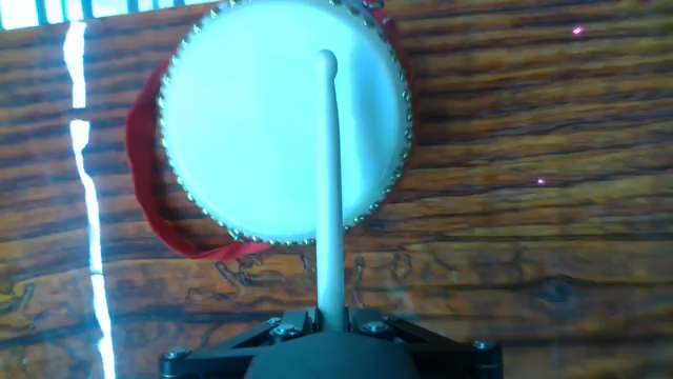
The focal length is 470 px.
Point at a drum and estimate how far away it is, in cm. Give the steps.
Location: (237, 96)
Opposite edges: (158, 122), (411, 122)
Apparent size = 411 − 158 = 253 px
Physical size ≈ 16.3 cm
Depth = focal length × physical size ÷ apparent size = 470 × 16.3 ÷ 253 = 30.3 cm
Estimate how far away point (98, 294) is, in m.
0.442
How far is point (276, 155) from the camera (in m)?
0.301
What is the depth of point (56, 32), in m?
0.410
